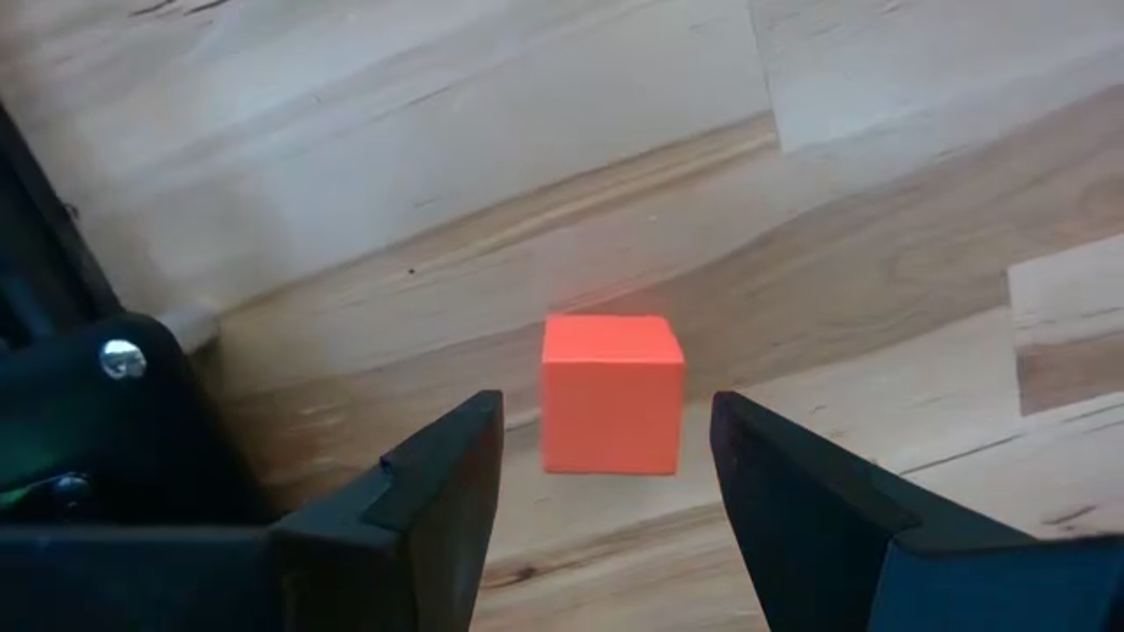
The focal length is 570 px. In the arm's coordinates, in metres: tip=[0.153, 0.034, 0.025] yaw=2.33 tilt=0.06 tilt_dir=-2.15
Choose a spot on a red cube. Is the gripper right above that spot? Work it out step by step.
Red cube: at (612, 392)
Going straight down, the gripper lands at: (615, 400)
Error right in the image: about -0.001 m
Error up in the image: about 0.001 m
Image right, in the arm's axes = (cos(yaw), sin(yaw)) = (cos(2.33), sin(2.33)) = (-0.688, 0.725)
Image up, in the arm's axes = (-sin(yaw), cos(yaw)) = (-0.725, -0.688)
Move = error right * image right + error up * image up = -0.001 * (-0.688, 0.725) + 0.001 * (-0.725, -0.688) = (0.000, -0.001) m
Target = tip + move = (0.153, 0.034) + (0.000, -0.001) = (0.153, 0.033) m
Length of the move = sqrt(0.000^2 + (-0.001)^2) = 0.001 m
Lined up (within 0.02 m)? 0.001 < 0.02, so yes
